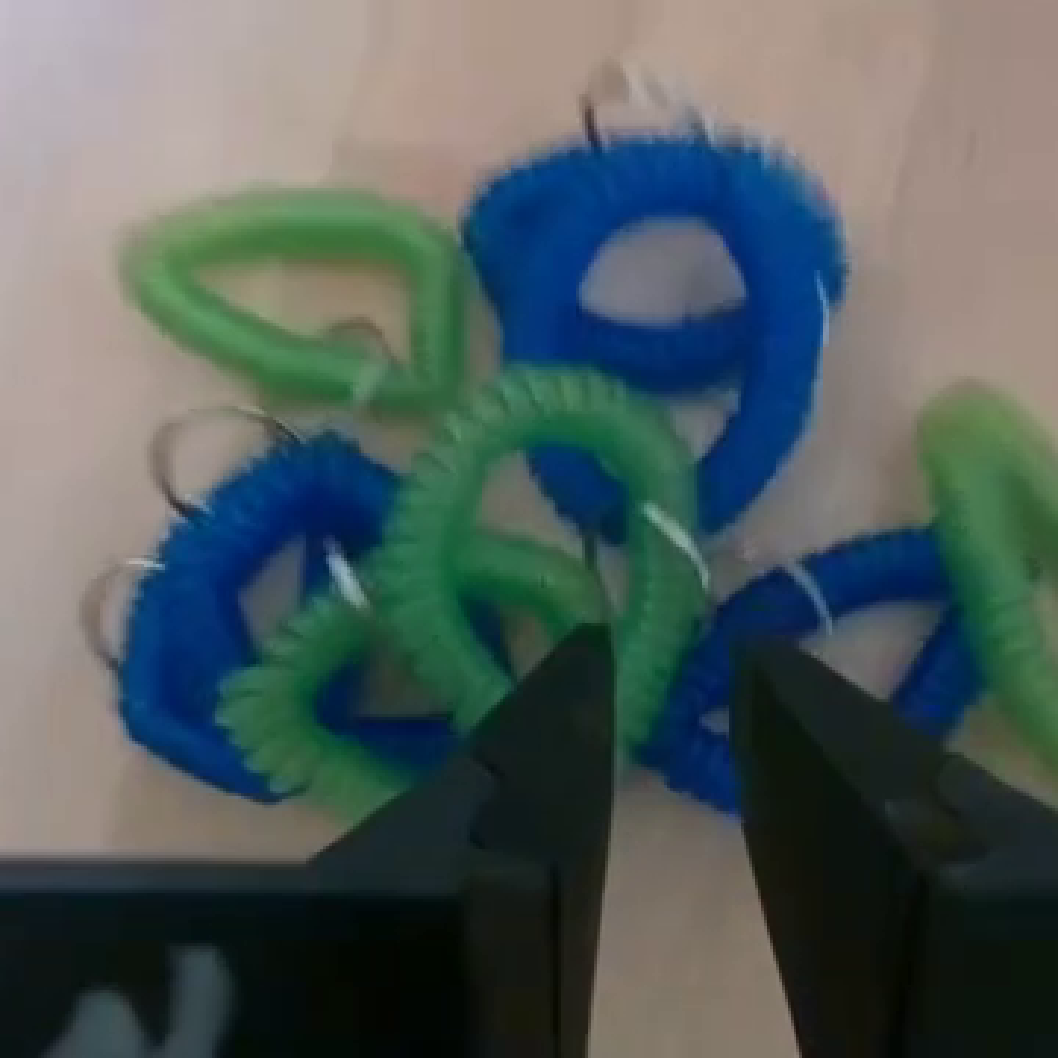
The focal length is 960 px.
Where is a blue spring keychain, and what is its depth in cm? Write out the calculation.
Pixel: (598, 186)
Opposite edges: (533, 159), (810, 400)
Apparent size = √((810 - 533)² + (400 - 159)²) = 367 px
Real size ≈ 5.5 cm
Distance = focal length · real size / apparent size = 960 · 5.5 / 367 = 14.4 cm
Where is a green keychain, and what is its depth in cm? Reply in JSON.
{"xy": [1021, 518], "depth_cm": 13.8}
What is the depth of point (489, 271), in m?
0.15
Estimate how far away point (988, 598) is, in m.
0.13
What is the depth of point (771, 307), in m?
0.14
